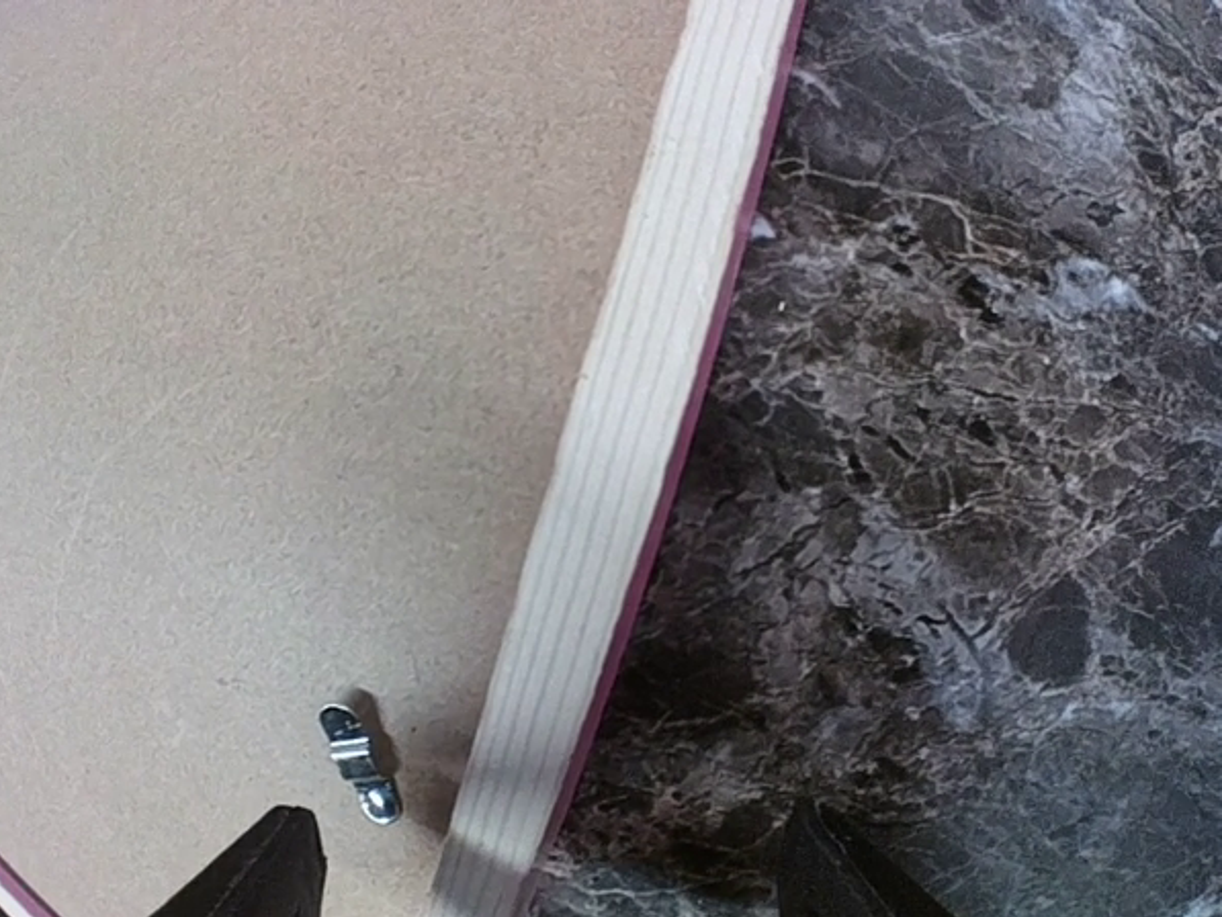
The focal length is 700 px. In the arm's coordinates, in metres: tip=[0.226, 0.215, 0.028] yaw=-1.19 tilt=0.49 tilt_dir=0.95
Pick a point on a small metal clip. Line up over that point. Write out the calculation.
Small metal clip: pixel (351, 741)
Spot straight below the gripper: (572, 811)
Offset right in the image ≈ -0.035 m
Offset up in the image ≈ 0.011 m
Image right, in the arm's axes = (cos(yaw), sin(yaw)) = (cos(-1.19), sin(-1.19)) = (0.372, -0.928)
Image up, in the arm's axes = (-sin(yaw), cos(yaw)) = (0.928, 0.372)
Move = offset right · image right + offset up · image up = -0.035 · (0.372, -0.928) + 0.011 · (0.928, 0.372) = (-0.003, 0.037) m
New position = tip + move = (0.226, 0.215) + (-0.003, 0.037) = (0.223, 0.252) m
Length of the move = √((-0.003)² + 0.037²) = 0.037 m
Lined up to begin with (within 0.02 m)? 0.037 ≥ 0.02, so no
